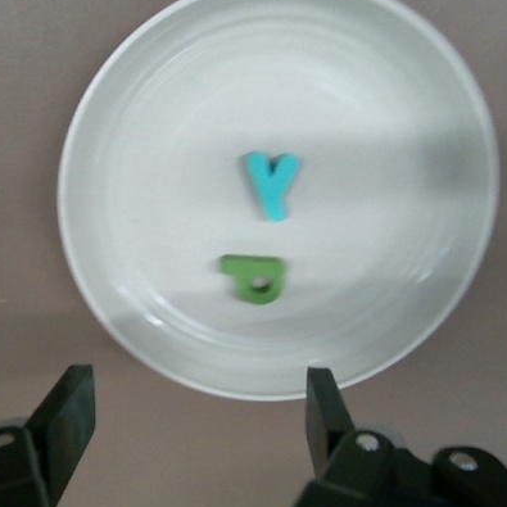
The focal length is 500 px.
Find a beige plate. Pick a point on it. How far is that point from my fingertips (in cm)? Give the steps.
Where the fingertips would meet: pixel (202, 389), depth: about 16.4 cm
Beige plate: pixel (144, 91), depth: about 22.0 cm
Forward = object depth - fingertip depth = 22.0 - 16.4 = 5.6 cm
Right of the fingertips: about -3.0 cm
Down from the fingertips: about -11.2 cm
Distance = sqrt(forward^2 + right^2 + down^2) = sqrt(5.6^2 + (-3.0)^2 + (-11.2)^2) = 12.9 cm
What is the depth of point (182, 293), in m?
0.25
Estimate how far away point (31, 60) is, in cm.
22.4
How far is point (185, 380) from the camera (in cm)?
24.5
